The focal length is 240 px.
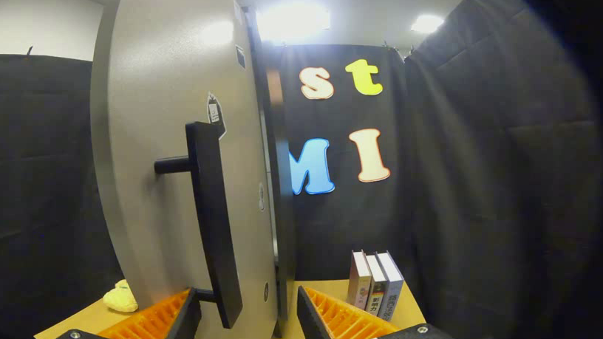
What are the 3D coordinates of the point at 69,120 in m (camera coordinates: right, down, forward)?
(-1.117, -0.325, 0.769)

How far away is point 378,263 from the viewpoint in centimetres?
57.4

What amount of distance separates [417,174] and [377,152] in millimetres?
253

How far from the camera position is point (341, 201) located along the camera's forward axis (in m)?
1.187

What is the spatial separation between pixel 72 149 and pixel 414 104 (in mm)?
1812

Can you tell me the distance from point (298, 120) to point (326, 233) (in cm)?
67.2

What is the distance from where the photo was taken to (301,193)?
118.1 centimetres

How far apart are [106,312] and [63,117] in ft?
3.482

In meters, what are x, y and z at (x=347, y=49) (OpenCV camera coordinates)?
(0.330, -0.866, 1.341)

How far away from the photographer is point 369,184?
47.54 inches

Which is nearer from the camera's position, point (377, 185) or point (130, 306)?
point (130, 306)

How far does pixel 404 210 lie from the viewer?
119.1cm

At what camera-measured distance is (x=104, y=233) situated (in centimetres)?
87.4

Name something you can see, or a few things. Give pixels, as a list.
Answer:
- grey cabinet door (164, 134)
- black vertical bar handle (213, 223)

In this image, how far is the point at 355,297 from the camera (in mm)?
537

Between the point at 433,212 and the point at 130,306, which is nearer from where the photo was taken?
the point at 130,306

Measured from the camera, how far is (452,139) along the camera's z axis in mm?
921

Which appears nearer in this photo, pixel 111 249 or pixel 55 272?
pixel 55 272
